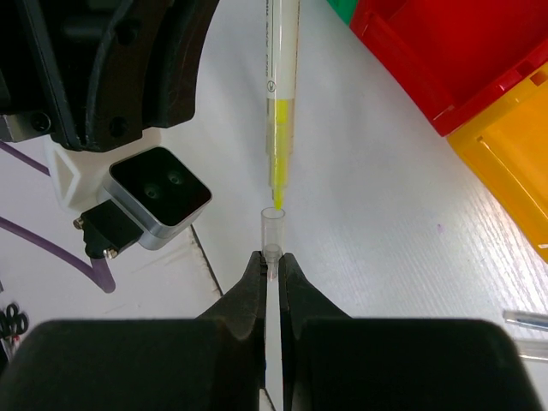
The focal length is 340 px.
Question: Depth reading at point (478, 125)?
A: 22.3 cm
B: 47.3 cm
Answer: A

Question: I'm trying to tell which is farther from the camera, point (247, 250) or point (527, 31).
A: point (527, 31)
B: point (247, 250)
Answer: B

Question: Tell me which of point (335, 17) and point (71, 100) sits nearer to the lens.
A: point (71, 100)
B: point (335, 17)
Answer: A

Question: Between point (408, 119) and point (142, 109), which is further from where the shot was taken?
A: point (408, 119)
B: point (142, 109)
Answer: A

